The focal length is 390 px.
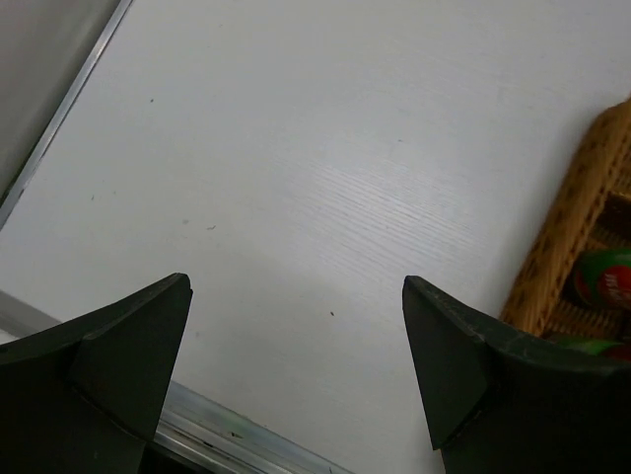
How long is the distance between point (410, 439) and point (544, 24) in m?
0.42

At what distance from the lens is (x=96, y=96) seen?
37.9 centimetres

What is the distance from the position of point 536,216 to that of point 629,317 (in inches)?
4.72

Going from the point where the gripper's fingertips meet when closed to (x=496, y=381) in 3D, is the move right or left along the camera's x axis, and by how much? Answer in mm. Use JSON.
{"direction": "right", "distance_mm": 41}

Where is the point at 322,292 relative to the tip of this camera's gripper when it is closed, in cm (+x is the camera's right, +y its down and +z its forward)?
(1.9, 3.1, 20.6)

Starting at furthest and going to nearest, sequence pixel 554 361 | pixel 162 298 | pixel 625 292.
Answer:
pixel 625 292 → pixel 162 298 → pixel 554 361

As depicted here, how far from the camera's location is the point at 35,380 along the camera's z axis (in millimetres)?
68

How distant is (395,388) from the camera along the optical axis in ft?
1.14

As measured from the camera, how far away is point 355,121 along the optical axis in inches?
14.74

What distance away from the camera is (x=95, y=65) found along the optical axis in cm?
38.5

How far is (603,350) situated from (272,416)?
0.928 ft

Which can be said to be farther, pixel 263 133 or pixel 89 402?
pixel 263 133

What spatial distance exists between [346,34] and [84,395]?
1.301 ft

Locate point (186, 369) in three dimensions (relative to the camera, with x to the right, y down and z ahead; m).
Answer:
(-0.110, 0.117, 0.348)

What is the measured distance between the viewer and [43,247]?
36.2 centimetres

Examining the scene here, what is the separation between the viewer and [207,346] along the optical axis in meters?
0.35

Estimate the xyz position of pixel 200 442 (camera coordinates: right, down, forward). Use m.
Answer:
(-0.096, 0.181, 0.345)

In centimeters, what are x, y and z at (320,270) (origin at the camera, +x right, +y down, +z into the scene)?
(1.2, 2.7, 35.8)

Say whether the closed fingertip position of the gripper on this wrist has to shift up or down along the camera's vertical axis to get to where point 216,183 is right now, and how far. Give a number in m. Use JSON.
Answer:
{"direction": "up", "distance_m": 0.071}

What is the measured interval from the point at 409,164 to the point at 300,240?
0.418 feet

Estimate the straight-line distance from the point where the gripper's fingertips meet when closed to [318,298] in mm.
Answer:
209

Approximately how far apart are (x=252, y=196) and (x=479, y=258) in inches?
8.66

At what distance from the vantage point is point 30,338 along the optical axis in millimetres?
86

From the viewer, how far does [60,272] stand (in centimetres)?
35.9

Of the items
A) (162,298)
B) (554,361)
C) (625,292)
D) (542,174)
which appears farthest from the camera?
(542,174)

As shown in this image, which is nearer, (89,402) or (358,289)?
(89,402)

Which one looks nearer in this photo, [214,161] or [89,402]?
[89,402]
